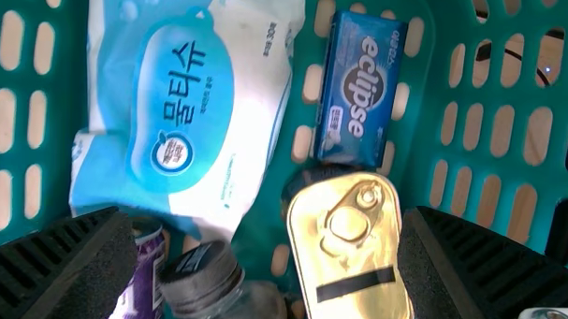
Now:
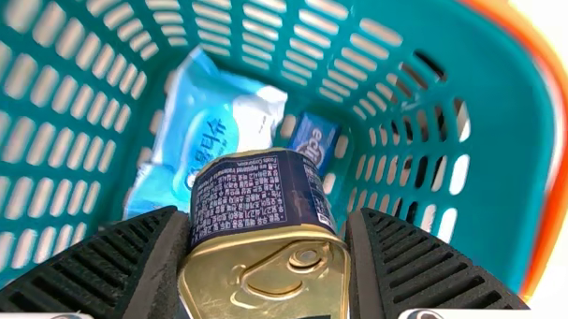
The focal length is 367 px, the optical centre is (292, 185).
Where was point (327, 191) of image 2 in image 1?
[398, 112]
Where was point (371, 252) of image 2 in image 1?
on the gripper
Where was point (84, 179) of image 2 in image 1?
[6, 166]
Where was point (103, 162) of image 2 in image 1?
[33, 130]
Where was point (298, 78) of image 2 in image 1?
out of view
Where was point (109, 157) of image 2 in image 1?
[42, 120]
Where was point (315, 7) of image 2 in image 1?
out of view
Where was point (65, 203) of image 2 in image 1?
out of view
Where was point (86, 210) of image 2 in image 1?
[30, 213]
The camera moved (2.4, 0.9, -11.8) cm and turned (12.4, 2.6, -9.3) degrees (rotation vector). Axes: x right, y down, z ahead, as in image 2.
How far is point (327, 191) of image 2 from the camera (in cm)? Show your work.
Same point in image 1: (398, 112)
Lens distortion: small
With the camera's turn undone = (398, 112) rotated by (-12.4, -2.6, 9.3) degrees = (383, 209)
Parallax in x = 383 - 327 = 56 px
Pixels from centre = 383 - 292 = 91 px
Depth = (focal length · move right - pixels from centre · move ahead) / parallax = (367 · 2.4 - 91 · (-11.8)) / 56 = (880.8 - (-1073.8)) / 56 = 1954.6 / 56 = 34.9 cm
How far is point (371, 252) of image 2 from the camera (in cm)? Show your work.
Same point in image 1: it moves with the camera, so can't triangulate
Depth by eye ≈ 10.0 cm
